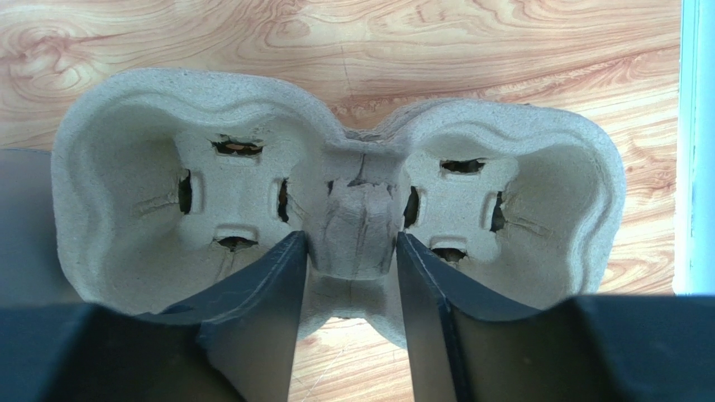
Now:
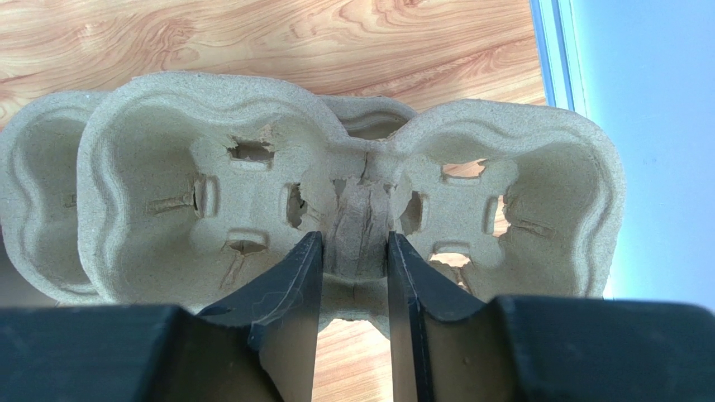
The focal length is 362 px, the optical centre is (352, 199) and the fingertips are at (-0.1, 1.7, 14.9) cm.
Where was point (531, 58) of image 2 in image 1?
[671, 70]
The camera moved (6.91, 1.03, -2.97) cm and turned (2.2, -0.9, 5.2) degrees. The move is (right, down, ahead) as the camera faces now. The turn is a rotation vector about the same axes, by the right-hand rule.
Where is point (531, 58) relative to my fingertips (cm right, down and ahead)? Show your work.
Match in image 1: (671, 70)
Lens distortion: small
With the camera's turn undone = (671, 70) rotated by (-2.2, 0.9, -5.2) degrees = (664, 55)
Disparity in x = 664 - 531 = 133 px
Pixels from centre = 664 - 352 = 312 px
Depth = (focal length * move right - pixels from centre * move ahead) / disparity = (362 * 6.91 - 312 * (-2.97)) / 133 = (2501.42 - (-926.64)) / 133 = 3428.06 / 133 = 25.8 cm
Right of the camera ~ 12.9 cm
Down from the camera ~ -10.2 cm
Offset = (right, down, depth) - fingertips = (12.9, -10.2, 25.8) - (-0.1, 1.7, 14.9) = (13.0, -11.9, 10.9) cm
Between the fingers? no
